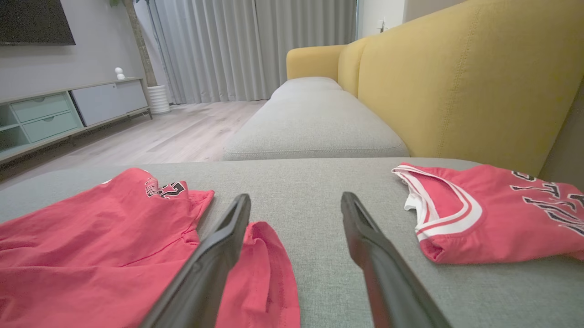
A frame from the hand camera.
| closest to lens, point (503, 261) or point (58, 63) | point (503, 261) |
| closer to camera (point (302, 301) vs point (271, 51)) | point (302, 301) |
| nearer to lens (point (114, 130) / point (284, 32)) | point (114, 130) |
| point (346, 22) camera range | 3.12 m |
